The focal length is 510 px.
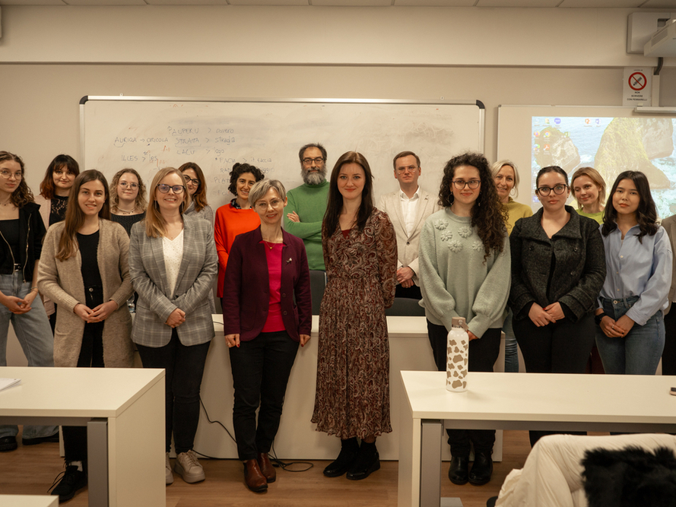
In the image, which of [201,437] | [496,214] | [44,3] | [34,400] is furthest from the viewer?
[44,3]

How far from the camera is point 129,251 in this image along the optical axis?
2.45m

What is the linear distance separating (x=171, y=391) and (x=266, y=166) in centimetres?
216

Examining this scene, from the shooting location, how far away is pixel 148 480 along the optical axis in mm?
1863

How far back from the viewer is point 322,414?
8.04ft

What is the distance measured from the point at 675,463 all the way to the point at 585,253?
4.57 feet

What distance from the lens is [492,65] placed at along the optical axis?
13.4ft

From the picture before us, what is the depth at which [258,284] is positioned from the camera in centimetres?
242

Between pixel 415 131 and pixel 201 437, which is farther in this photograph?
pixel 415 131

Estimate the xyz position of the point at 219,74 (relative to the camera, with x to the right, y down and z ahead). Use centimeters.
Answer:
(-96, -146, 415)

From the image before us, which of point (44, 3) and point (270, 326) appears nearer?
point (270, 326)

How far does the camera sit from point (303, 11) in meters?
4.06

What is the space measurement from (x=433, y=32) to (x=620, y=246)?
2.42 meters

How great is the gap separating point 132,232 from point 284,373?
0.99 m

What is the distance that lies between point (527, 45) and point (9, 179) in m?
3.74

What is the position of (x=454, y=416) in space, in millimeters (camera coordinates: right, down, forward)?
(346, 483, 1508)

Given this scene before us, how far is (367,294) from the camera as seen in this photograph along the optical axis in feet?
7.85

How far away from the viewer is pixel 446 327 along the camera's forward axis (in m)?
2.33

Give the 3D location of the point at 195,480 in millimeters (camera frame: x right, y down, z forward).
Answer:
(-693, 1106, 2501)

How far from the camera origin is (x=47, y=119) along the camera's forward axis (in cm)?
421

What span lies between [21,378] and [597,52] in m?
4.38

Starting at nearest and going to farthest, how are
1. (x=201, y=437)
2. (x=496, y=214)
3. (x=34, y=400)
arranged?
1. (x=34, y=400)
2. (x=496, y=214)
3. (x=201, y=437)

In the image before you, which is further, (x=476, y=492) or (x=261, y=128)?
(x=261, y=128)
